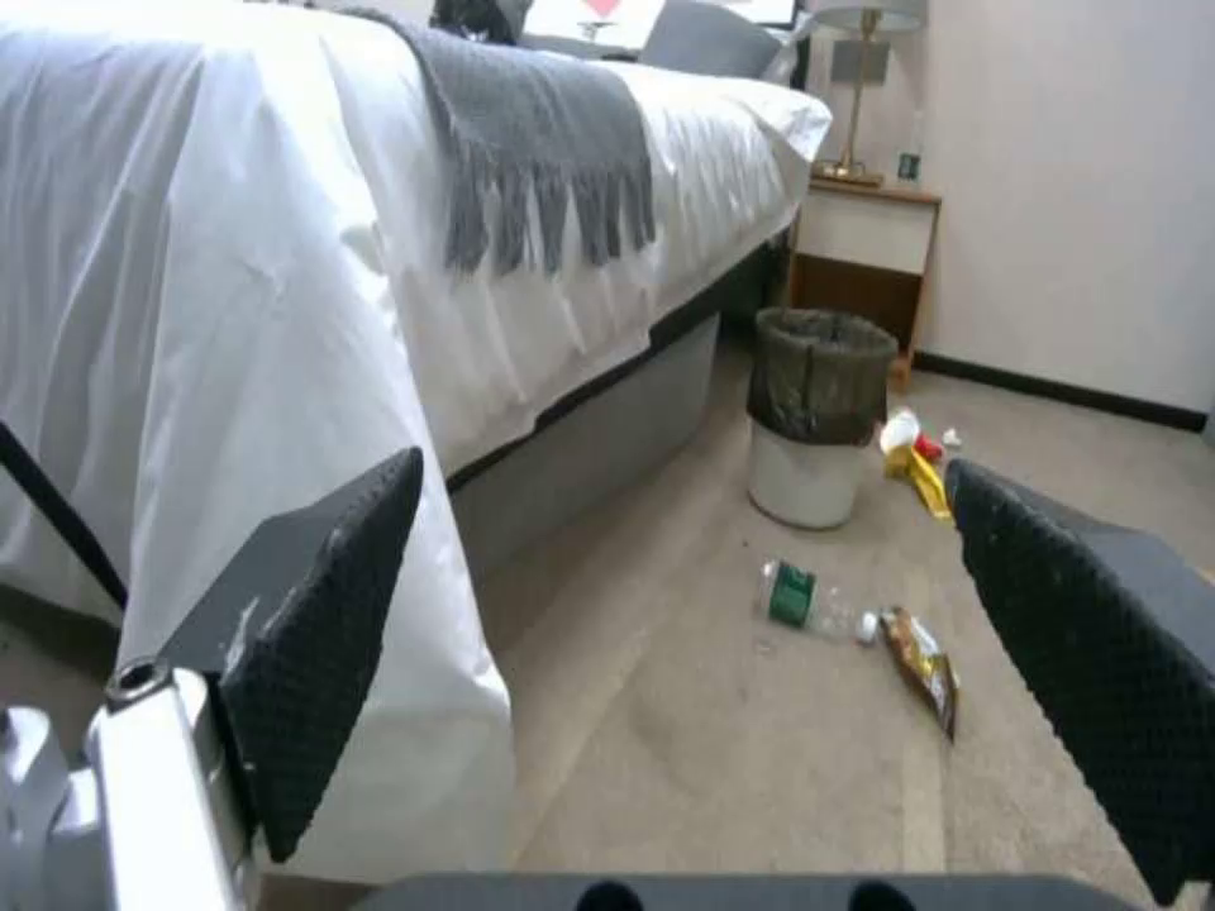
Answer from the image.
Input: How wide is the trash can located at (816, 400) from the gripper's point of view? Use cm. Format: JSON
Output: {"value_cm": 21.1}
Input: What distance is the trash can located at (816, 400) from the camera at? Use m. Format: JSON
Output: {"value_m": 1.017}
